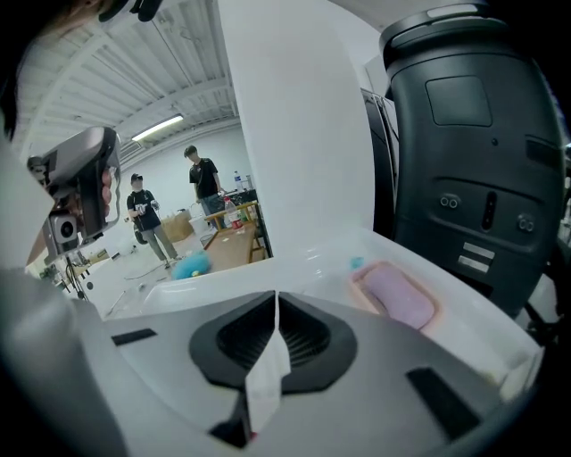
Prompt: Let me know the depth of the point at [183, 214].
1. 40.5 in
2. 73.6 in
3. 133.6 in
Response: 3

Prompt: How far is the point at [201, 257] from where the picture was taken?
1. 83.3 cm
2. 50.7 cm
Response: 2

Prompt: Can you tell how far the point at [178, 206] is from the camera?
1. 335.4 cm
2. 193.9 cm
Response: 1

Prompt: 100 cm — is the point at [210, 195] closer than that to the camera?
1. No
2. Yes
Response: 1

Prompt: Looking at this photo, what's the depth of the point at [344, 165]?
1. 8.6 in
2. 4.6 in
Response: 1

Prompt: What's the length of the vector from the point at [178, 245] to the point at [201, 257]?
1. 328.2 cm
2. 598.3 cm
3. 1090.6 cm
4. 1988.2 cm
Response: 1

